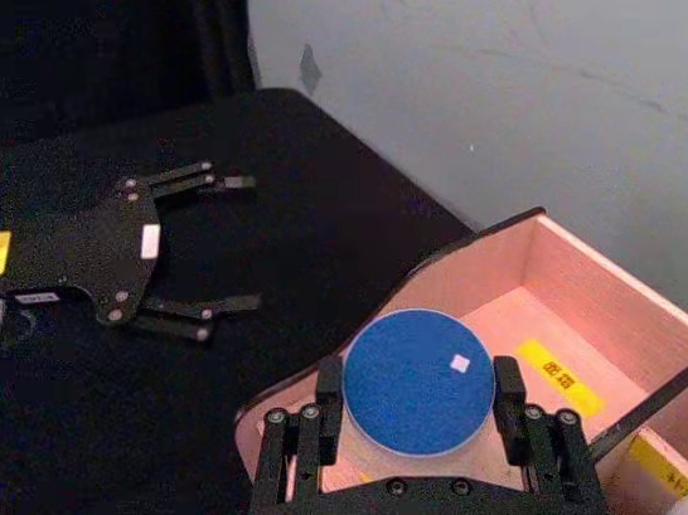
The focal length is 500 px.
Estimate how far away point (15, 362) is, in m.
0.36
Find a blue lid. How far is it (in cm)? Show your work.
Position in the image: (418, 370)
Edge pixels: (418, 310), (418, 455)
Size in pixels = 455 − 310 = 145 px
True size ≈ 4.3 cm
Depth = focal length × true size / size in pixels = 500 × 4.3 / 145 = 14.8 cm
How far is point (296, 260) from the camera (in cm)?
45.3
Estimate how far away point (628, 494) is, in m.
0.20
